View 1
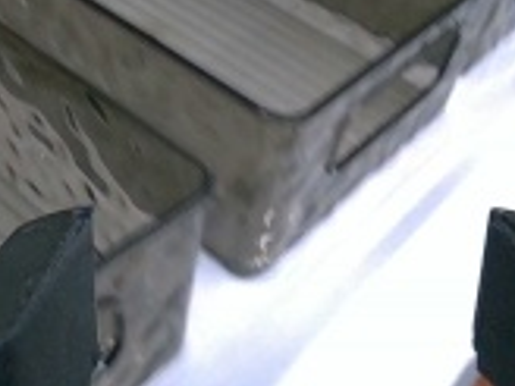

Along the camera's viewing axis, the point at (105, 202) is 8.5 in out.
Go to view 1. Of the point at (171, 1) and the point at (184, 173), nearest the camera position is the point at (184, 173).
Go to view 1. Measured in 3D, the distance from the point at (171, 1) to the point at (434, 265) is 7.7 in.
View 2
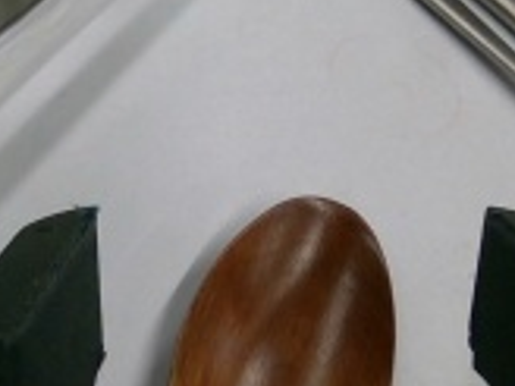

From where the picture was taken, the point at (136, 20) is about 7.4 in away.
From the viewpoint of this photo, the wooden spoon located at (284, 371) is 4.8 in away.
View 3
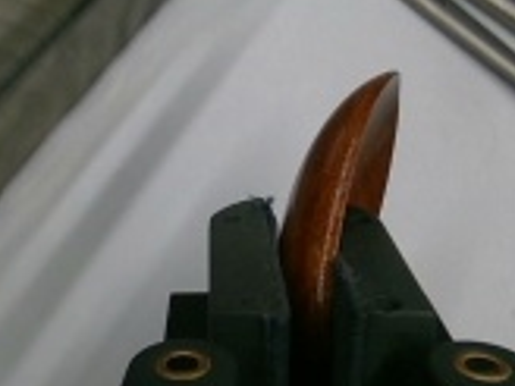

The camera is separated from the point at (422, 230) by 7.3 in.
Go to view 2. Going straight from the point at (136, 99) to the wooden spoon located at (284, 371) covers 3.3 in.
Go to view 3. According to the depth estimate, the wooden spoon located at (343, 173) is 3.7 in from the camera.
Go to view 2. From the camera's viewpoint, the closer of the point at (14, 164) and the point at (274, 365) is the point at (274, 365).
